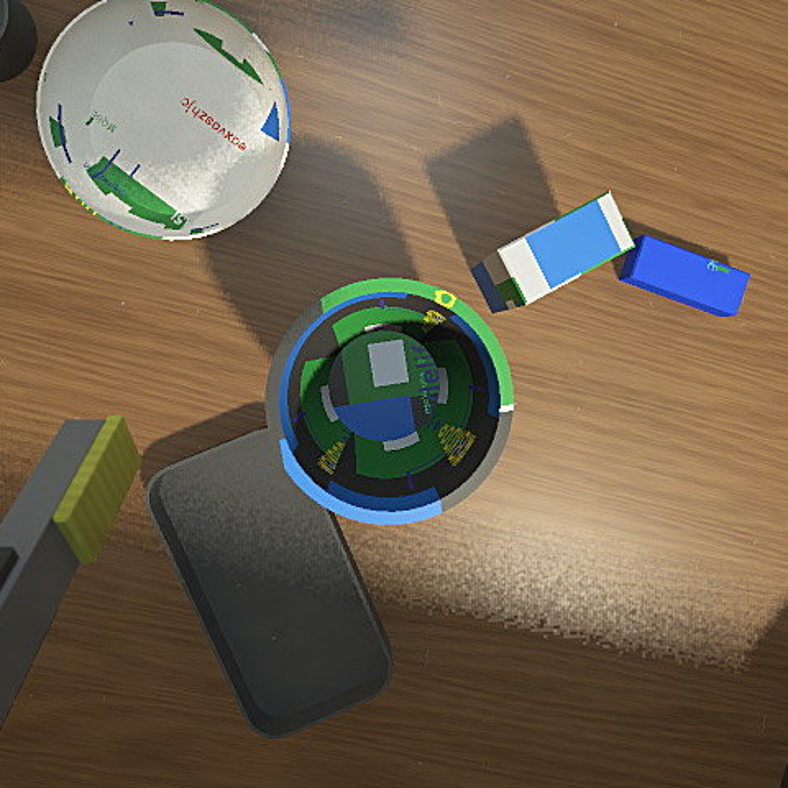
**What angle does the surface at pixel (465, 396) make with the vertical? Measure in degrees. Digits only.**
8

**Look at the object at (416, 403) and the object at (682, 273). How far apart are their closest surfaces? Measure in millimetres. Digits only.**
82

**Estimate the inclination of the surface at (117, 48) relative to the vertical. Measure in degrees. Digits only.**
47

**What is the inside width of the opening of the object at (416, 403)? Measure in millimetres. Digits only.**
64

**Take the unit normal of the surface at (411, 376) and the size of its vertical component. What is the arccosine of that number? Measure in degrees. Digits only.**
0

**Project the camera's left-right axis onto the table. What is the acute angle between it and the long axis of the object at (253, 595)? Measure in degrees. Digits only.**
68

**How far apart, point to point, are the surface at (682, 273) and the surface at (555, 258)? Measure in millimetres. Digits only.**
82

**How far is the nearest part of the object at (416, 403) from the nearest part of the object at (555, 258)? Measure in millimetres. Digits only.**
20

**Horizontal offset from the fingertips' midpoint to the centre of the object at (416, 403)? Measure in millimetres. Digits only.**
12

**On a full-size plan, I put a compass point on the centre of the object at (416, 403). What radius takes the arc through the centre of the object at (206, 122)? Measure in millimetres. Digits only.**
128

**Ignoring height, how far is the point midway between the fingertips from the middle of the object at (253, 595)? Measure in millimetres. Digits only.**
100

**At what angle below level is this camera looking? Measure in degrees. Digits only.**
85

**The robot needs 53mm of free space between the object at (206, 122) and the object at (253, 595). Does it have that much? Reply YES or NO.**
YES

